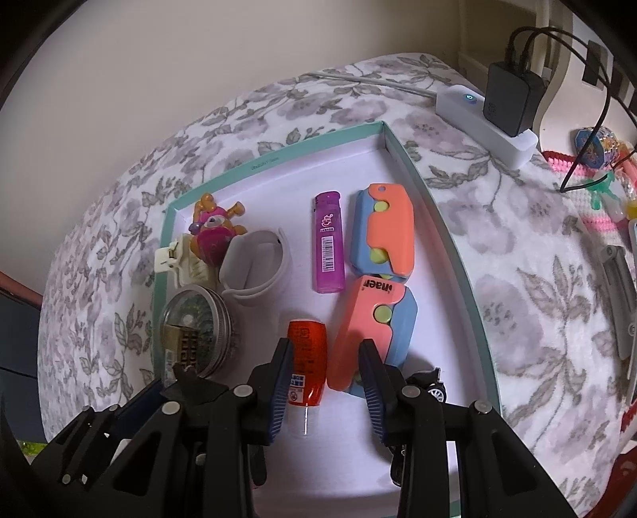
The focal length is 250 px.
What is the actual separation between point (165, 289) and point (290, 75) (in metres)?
0.40

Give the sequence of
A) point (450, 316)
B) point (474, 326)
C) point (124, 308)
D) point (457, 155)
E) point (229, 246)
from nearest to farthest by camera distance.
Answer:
point (474, 326)
point (450, 316)
point (229, 246)
point (457, 155)
point (124, 308)

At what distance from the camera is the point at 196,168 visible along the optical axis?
27.5 cm

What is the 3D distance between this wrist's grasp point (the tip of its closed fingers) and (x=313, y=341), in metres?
0.01

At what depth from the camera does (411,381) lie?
0.12 m

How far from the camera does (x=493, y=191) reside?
16.5 centimetres

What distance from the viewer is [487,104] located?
0.14 metres

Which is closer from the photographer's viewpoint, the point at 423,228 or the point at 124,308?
the point at 423,228

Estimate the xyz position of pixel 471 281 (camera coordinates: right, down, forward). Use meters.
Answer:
(0.104, 0.000, 0.149)

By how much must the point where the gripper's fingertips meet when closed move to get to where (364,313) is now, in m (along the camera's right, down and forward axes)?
(0.023, -0.018, 0.009)

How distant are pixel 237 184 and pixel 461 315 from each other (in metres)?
0.22

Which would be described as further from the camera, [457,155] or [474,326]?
[457,155]

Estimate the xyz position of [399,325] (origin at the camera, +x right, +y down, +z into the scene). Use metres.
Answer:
(0.043, 0.025, 0.133)

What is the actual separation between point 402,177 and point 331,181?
6.2cm

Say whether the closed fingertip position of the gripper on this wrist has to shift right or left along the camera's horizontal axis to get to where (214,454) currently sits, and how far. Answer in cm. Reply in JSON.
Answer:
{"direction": "left", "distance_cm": 3.1}

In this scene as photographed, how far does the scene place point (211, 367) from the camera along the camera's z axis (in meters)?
0.14

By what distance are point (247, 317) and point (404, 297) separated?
0.377 feet

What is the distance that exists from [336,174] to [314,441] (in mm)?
213

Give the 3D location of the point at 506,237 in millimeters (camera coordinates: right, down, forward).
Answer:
(144, -34, 150)

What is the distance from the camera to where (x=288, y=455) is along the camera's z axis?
0.14 m

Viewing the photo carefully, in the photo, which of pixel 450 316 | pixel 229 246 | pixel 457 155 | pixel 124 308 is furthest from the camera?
pixel 124 308

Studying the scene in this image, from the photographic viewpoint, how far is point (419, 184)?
156mm

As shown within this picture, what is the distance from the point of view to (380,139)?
0.20m

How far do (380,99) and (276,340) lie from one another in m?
0.29

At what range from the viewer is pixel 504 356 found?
12.6cm

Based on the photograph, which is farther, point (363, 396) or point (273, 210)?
point (273, 210)

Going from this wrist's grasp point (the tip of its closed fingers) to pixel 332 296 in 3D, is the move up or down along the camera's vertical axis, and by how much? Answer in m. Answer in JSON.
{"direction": "up", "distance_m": 0.026}
